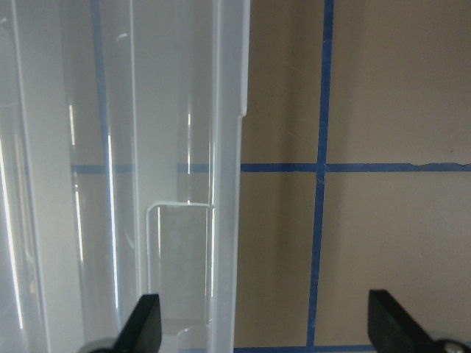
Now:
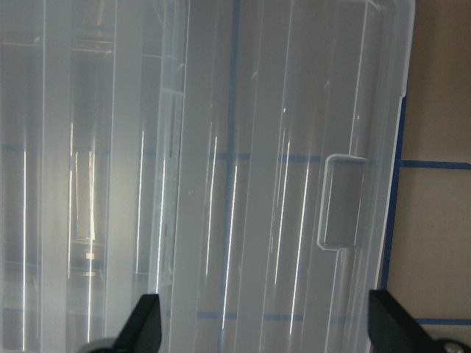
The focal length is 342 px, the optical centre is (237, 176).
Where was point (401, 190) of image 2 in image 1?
[328, 200]
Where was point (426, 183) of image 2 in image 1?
[359, 191]
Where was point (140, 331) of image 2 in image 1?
on the gripper
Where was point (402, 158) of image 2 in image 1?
[328, 161]
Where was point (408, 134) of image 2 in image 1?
[333, 132]
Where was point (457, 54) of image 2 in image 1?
[395, 23]
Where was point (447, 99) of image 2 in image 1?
[382, 84]
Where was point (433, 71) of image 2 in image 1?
[363, 48]
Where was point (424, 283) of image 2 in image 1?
[361, 307]
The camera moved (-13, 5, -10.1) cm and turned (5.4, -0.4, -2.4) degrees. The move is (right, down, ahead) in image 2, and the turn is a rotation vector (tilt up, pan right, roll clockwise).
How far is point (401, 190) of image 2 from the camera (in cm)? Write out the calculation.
Same point in image 1: (328, 200)
Lens distortion: small
With the camera's turn undone = (328, 200) rotated by (-5.4, 0.4, 2.4) degrees = (330, 237)
Parallax in x = 330 - 401 = -71 px
Pixels from centre = 330 - 237 = 93 px
Depth = (focal length * move right - pixels from centre * move ahead) / parallax = (342 * (-13) - 93 * (-10.1)) / (-71) = (-4446 - (-939.3)) / (-71) = -3506.7 / (-71) = 49.4 cm
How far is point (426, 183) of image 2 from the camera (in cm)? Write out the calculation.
Same point in image 1: (359, 191)
Lens distortion: small
With the camera's turn undone = (359, 191) rotated by (-5.4, 0.4, 2.4) degrees = (361, 229)
Parallax in x = 361 - 426 = -65 px
Pixels from centre = 361 - 237 = 124 px
Depth = (focal length * move right - pixels from centre * move ahead) / parallax = (342 * (-13) - 124 * (-10.1)) / (-65) = (-4446 - (-1252.4)) / (-65) = -3193.6 / (-65) = 49.1 cm
